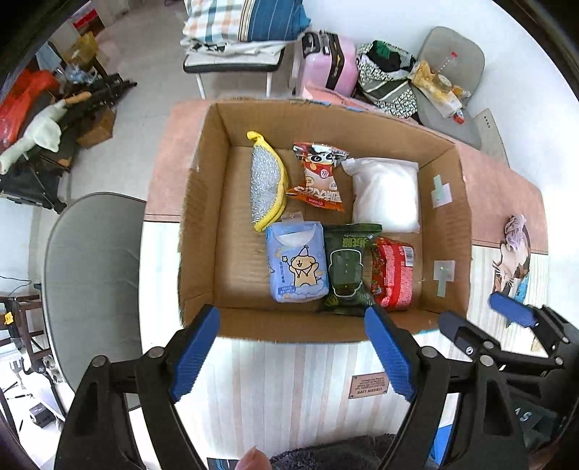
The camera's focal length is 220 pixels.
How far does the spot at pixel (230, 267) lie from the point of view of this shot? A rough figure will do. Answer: about 29 centimeters
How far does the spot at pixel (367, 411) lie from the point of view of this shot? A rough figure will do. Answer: about 30 centimeters
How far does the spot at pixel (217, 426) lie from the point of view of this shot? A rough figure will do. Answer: about 27 centimeters
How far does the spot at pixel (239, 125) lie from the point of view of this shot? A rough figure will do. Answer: about 25 centimeters
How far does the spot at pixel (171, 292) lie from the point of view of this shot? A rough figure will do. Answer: about 29 centimeters
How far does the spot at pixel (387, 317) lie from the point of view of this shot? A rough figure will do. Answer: about 10 centimeters
